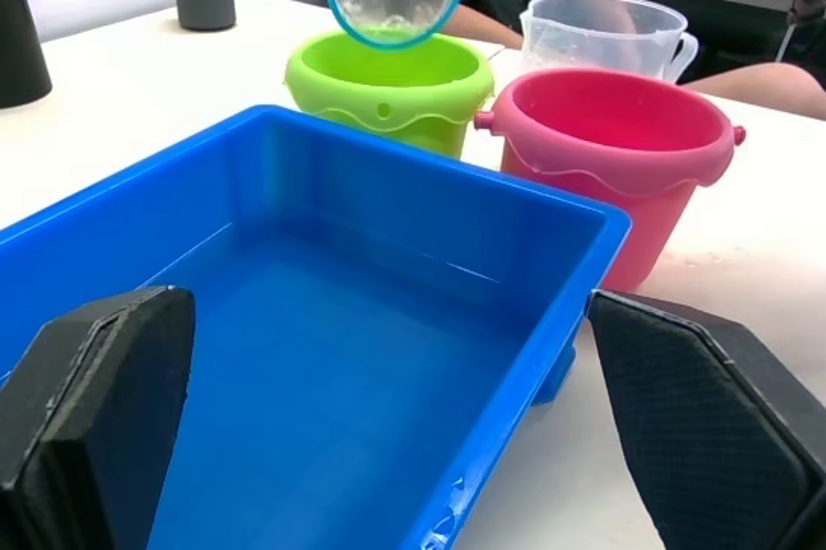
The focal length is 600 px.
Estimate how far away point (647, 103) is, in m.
0.321
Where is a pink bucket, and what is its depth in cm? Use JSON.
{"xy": [575, 121], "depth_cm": 34.0}
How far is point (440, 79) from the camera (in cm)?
36.1
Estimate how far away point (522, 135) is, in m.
0.270
